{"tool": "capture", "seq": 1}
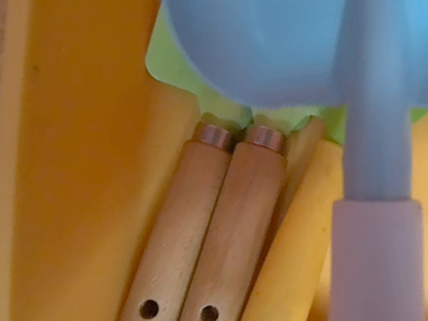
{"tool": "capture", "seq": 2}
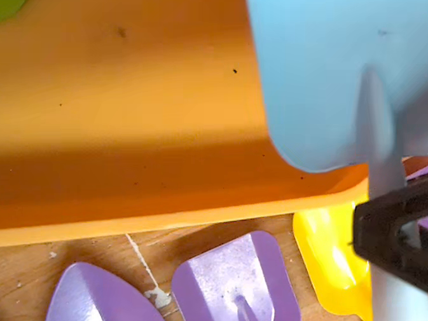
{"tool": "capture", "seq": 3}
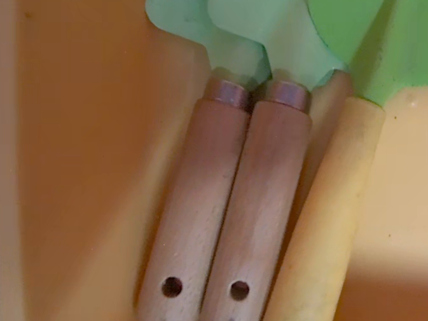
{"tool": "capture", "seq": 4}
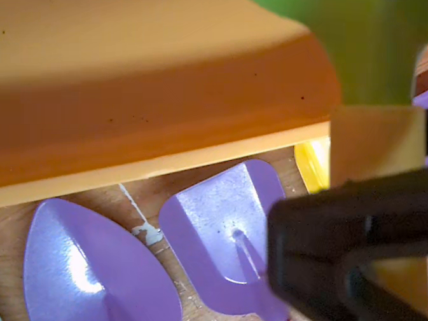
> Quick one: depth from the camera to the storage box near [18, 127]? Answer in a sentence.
Seen from the camera, the storage box near [18, 127] lies at a depth of 0.285 m.
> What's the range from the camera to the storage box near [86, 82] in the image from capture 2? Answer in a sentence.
Relative to the camera, the storage box near [86, 82] in the image from capture 2 sits at a depth of 0.335 m.
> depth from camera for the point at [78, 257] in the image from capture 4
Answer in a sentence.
The distance between the lens and the point at [78, 257] in the image from capture 4 is 0.276 m.
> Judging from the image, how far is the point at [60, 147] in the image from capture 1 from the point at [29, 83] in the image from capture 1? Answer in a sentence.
The direct distance between the point at [60, 147] in the image from capture 1 and the point at [29, 83] in the image from capture 1 works out to 0.019 m.
